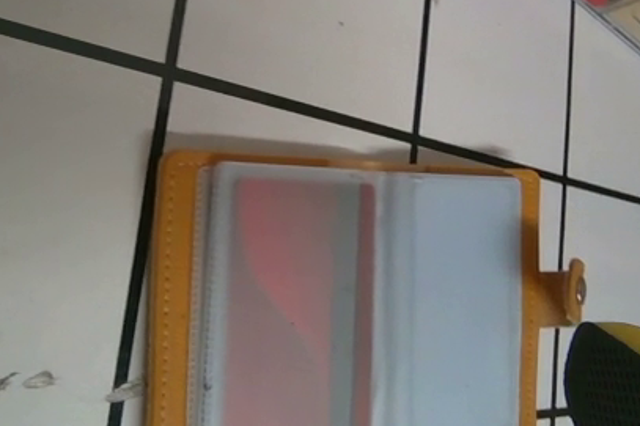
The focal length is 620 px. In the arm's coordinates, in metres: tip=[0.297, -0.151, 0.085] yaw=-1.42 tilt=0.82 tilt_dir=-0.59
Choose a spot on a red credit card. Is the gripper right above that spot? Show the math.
Red credit card: pixel (301, 318)
Where the gripper would land: (87, 288)
Error right in the image ≈ 0.059 m
Error up in the image ≈ -0.012 m
Image right, in the arm's axes = (cos(yaw), sin(yaw)) = (cos(-1.42), sin(-1.42)) = (0.150, -0.989)
Image up, in the arm's axes = (-sin(yaw), cos(yaw)) = (0.989, 0.150)
Move = error right × image right + error up × image up = 0.059 × (0.150, -0.989) + (-0.012) × (0.989, 0.150) = (-0.003, -0.060) m
Goal = tip + move = (0.297, -0.151) + (-0.003, -0.060) = (0.294, -0.211) m
Length of the move = √((-0.003)² + (-0.060)²) = 0.060 m
Lined up (within 0.02 m)? 0.060 ≥ 0.02, so no
